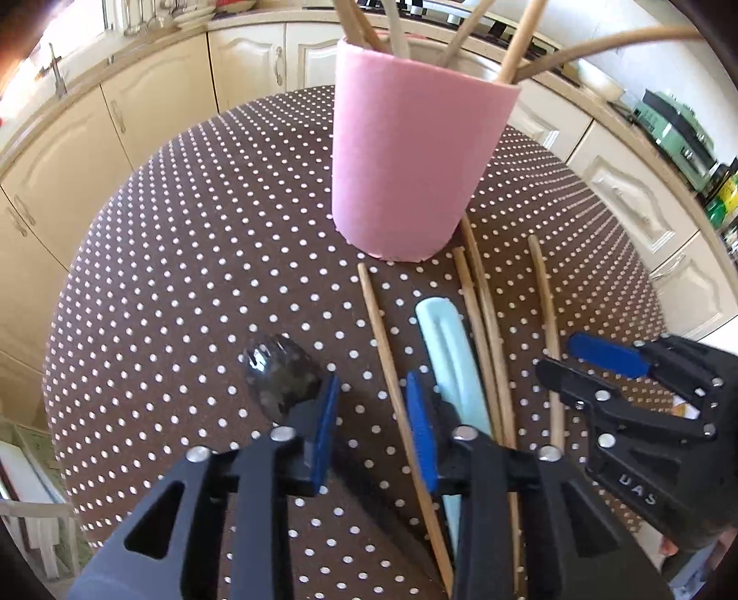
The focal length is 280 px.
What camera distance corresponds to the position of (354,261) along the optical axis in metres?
0.156

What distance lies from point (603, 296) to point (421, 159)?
0.635ft

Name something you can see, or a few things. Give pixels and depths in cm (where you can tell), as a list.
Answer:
- green appliance (674,129)
- brown dotted table (207,231): 15.6 cm
- dark spoon (281,373): 11.6 cm
- pink cup (414,160): 9.9 cm
- mint-green knife (450,356): 13.0 cm

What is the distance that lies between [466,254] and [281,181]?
5.41 inches

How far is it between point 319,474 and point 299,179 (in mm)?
184

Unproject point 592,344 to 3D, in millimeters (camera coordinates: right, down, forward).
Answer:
(134, 21, 133)

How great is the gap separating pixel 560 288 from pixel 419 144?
148 mm

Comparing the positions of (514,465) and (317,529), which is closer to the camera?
(514,465)

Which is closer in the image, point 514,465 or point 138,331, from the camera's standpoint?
point 514,465

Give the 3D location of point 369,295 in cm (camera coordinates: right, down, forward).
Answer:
(-0.1, -0.7, 14.7)

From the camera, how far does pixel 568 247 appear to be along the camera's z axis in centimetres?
19.1

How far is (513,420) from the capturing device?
0.409 ft

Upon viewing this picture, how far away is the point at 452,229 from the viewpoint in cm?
15.1

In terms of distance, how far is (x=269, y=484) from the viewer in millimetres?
56

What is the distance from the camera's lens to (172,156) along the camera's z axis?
0.190 metres

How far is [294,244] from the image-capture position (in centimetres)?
15.7

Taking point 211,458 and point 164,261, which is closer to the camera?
point 211,458

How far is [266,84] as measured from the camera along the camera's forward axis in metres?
0.665
